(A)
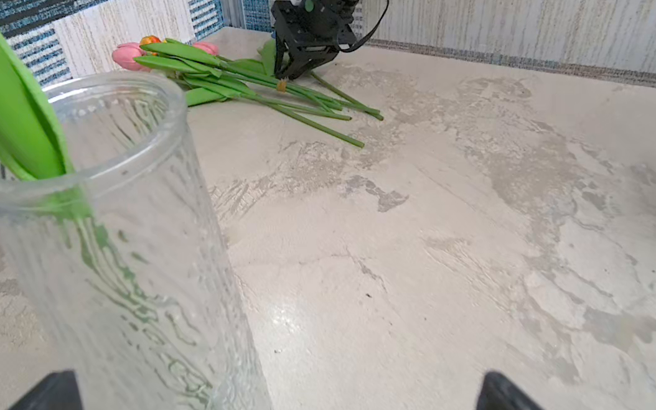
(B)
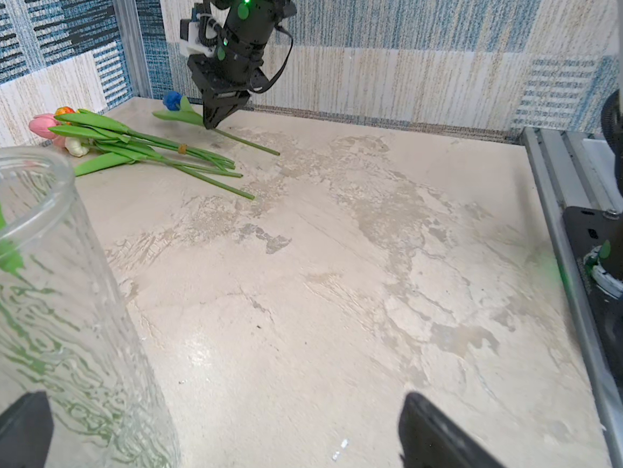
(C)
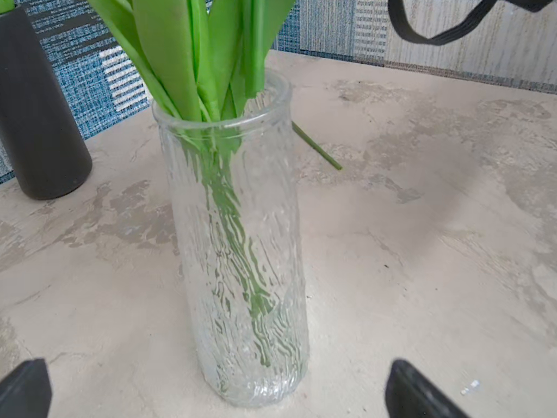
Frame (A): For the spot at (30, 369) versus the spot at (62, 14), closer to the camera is the spot at (30, 369).
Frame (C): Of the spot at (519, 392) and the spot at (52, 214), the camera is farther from the spot at (52, 214).
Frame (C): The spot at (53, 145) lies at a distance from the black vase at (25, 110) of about 5.1 centimetres.
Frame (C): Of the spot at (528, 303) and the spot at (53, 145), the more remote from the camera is the spot at (53, 145).
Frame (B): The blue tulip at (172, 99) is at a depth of 59.7 centimetres.
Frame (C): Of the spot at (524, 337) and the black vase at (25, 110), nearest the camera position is the spot at (524, 337).
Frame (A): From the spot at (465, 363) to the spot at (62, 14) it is 62.2 centimetres.
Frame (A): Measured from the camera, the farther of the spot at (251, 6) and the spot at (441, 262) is the spot at (251, 6).
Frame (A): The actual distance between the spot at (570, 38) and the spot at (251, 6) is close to 54.5 centimetres.
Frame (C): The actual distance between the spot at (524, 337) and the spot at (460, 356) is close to 5.0 centimetres.
